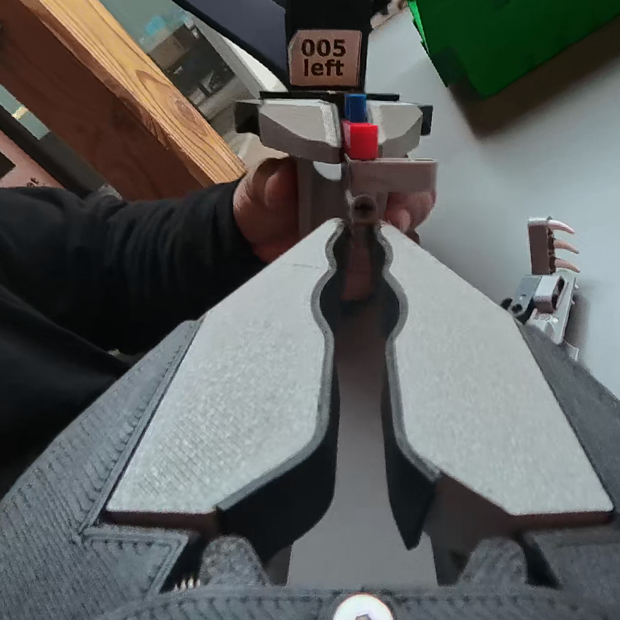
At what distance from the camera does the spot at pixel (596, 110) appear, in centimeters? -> 26.9 cm
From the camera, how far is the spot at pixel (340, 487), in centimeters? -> 22.3 cm
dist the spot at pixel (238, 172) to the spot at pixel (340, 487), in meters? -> 0.986 m
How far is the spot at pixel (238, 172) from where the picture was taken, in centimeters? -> 112.0 cm
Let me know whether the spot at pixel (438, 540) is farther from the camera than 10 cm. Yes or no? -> no
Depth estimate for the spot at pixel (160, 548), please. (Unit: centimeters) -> 6.5 cm
